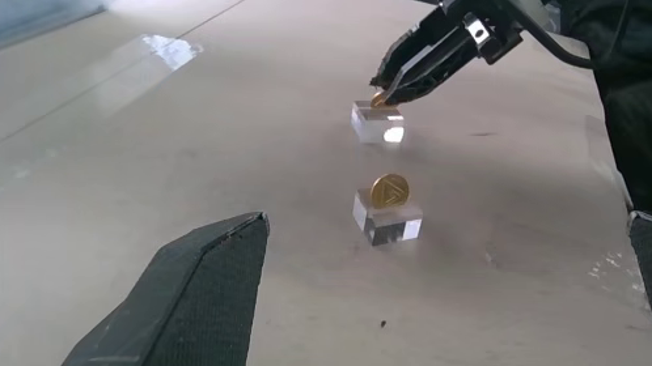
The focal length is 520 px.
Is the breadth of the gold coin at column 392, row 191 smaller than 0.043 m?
Yes.
